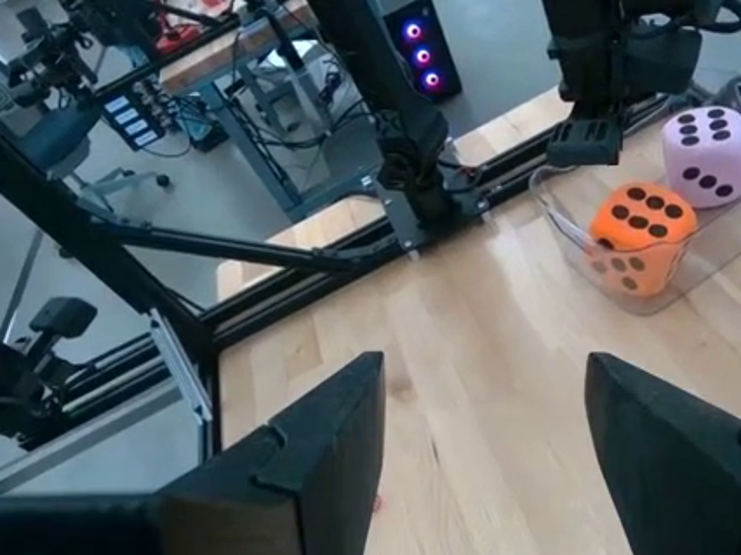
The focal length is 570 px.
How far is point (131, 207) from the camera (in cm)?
293.6
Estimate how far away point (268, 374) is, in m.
0.69
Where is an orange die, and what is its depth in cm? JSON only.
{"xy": [644, 221], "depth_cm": 52.9}
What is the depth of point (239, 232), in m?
2.41
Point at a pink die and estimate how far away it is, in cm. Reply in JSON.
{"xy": [707, 147], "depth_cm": 57.7}
